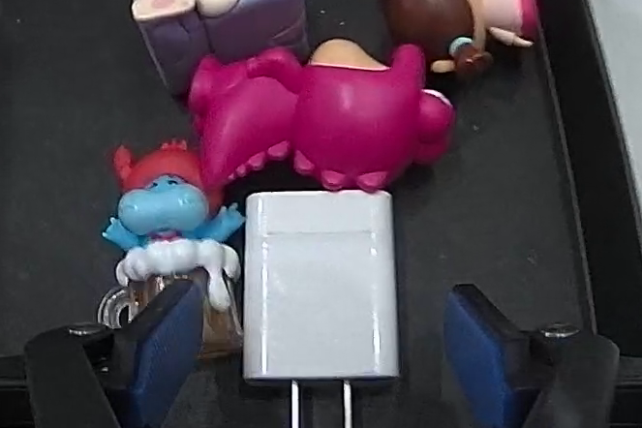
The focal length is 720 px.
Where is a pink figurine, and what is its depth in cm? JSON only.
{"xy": [352, 120], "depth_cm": 17.4}
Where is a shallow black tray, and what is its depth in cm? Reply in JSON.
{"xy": [9, 73], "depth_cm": 22.0}
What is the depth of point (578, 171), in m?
0.189
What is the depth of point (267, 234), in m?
0.169
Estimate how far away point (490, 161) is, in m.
0.198
